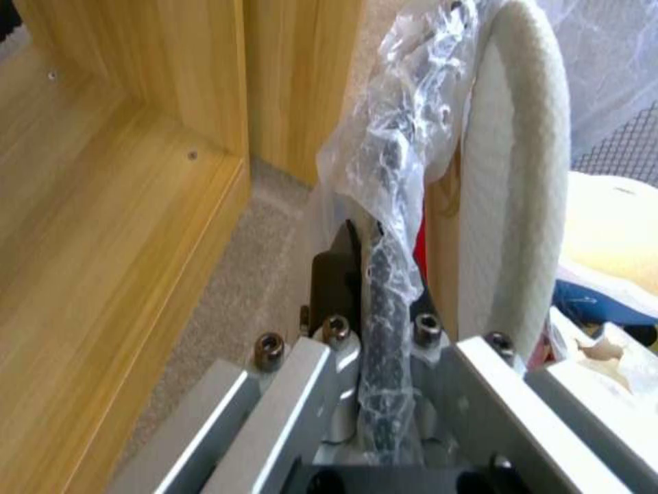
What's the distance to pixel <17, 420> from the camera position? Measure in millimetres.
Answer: 359
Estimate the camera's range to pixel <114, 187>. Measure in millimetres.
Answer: 484
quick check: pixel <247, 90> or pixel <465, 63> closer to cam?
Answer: pixel <465, 63>
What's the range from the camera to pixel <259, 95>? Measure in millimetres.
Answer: 552
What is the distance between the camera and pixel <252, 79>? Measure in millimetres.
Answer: 535
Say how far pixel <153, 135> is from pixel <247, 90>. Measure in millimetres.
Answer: 158
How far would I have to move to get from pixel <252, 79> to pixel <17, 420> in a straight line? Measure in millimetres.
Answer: 438
